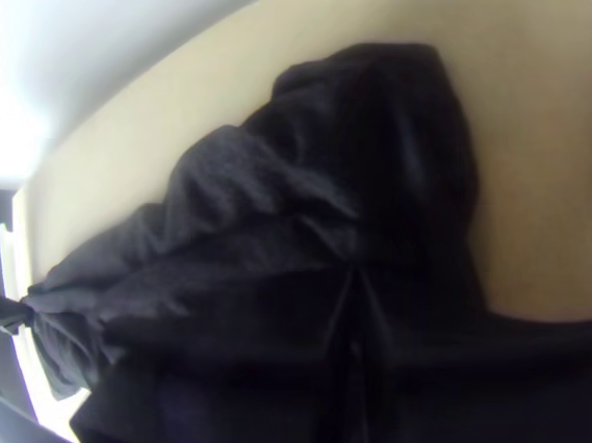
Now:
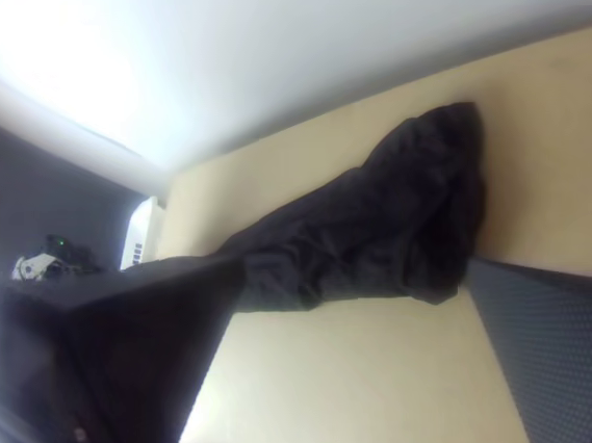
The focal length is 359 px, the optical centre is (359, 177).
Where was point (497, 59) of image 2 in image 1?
[273, 8]
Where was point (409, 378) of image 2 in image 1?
out of view
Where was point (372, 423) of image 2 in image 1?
out of view
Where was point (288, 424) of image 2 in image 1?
out of view
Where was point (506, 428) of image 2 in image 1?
out of view
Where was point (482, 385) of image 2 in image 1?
out of view
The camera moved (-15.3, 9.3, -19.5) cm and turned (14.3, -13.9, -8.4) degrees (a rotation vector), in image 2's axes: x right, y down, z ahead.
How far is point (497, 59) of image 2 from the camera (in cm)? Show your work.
Match in image 1: (273, 8)
Lens distortion: too large to triangulate
Depth: about 38.1 cm
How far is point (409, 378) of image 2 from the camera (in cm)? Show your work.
Match in image 1: out of view, so can't triangulate
Depth: about 30.6 cm
